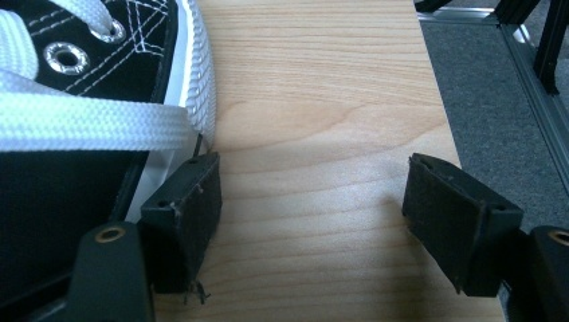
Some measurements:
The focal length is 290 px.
Which one is more in the foreground, point (118, 136) or point (254, 141)? point (118, 136)
Camera distance of point (141, 27)? (in centimeters) 9.7cm
Find the depth of point (256, 200). (in centimeters) 11.1cm
Estimate depth: point (232, 264). (in centimeters) 10.0cm
Compare the depth of point (214, 193) and point (412, 238). Which is farther? point (412, 238)
